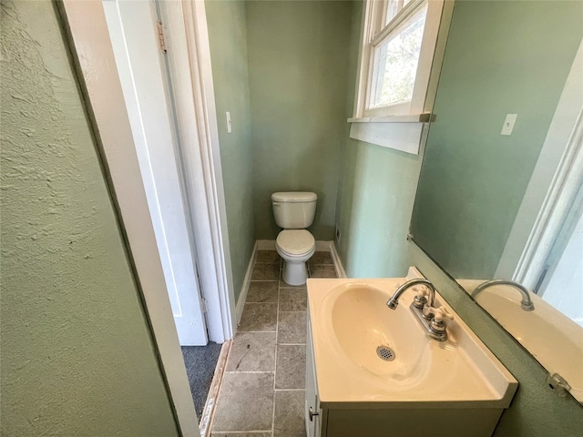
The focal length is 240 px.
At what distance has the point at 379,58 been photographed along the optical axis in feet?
4.94

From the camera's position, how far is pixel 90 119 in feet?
1.35

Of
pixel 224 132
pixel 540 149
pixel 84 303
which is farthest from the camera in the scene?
pixel 224 132

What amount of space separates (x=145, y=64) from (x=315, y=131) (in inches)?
60.5

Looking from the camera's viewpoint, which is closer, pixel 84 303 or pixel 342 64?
pixel 84 303

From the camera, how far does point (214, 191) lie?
4.00ft

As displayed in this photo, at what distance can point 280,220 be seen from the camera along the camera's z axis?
236cm

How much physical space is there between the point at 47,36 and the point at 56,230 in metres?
0.28

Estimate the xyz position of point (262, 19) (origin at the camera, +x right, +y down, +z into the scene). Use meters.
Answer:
(-0.24, -1.64, 1.95)

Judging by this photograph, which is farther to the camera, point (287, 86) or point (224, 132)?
point (287, 86)

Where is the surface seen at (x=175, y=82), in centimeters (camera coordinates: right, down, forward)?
(-51, -60, 104)

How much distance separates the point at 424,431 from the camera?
575 millimetres

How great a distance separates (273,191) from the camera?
2.45 meters

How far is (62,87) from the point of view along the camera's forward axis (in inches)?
14.1

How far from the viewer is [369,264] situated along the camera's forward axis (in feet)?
4.73

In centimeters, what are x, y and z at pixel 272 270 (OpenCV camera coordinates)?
(-19, 52, 235)

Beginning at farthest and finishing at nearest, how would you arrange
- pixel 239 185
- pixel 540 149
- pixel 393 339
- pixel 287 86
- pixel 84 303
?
pixel 287 86 → pixel 239 185 → pixel 393 339 → pixel 540 149 → pixel 84 303

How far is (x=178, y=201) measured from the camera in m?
1.18

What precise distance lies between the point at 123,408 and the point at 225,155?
1.17m

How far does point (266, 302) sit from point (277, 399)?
2.42 ft

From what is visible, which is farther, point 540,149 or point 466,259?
point 466,259

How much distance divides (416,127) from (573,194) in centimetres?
54

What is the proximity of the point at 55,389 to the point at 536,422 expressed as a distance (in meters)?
0.84
